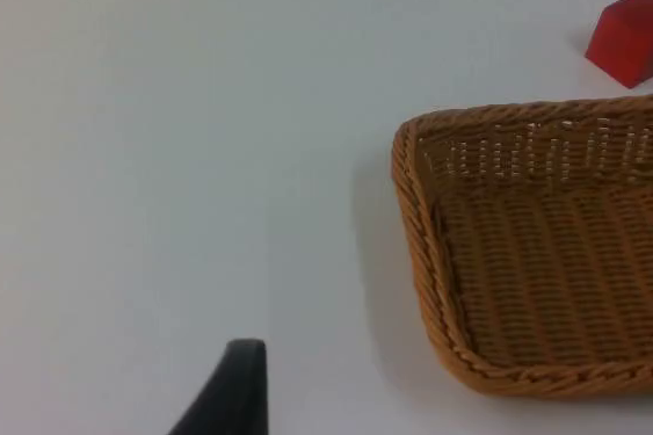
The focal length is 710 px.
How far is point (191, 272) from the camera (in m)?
0.464
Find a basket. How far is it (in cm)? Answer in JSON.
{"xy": [421, 247], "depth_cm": 39.9}
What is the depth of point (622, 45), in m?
0.558
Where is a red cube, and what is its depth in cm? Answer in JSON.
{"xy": [624, 37], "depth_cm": 55.3}
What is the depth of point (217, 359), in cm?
42.4
